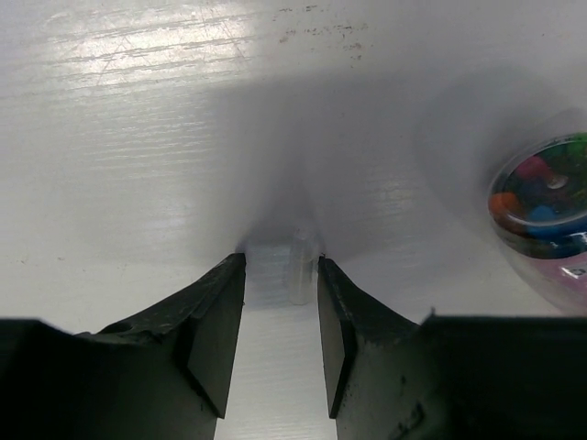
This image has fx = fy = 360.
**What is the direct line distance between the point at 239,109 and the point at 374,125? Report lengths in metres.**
The distance is about 0.046 metres.

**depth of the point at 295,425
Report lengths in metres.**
The point at 295,425 sits about 0.213 metres away.

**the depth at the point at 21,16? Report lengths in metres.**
It's about 0.105 metres away.

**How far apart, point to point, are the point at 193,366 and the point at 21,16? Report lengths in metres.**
It comes to 0.112 metres.

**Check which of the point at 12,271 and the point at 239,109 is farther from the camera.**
The farther one is the point at 12,271.

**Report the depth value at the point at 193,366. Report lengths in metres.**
Estimated at 0.077 metres.

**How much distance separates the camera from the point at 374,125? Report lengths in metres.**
0.122 metres.

